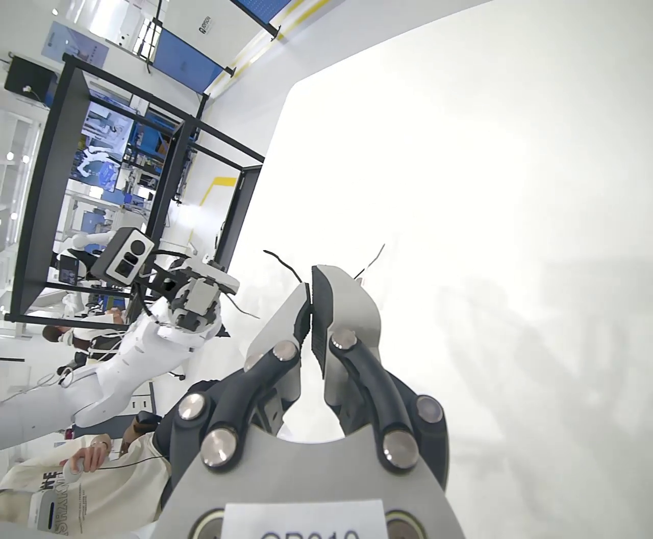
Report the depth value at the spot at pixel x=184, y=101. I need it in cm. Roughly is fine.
305 cm.
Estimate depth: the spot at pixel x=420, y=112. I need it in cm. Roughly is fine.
30 cm.
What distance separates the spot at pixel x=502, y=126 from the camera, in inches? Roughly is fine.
9 in.
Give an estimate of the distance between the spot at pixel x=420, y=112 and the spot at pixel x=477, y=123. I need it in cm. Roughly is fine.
8 cm.
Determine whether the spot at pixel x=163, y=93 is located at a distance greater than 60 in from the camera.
Yes.
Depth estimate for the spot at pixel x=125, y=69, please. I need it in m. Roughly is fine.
2.57 m.
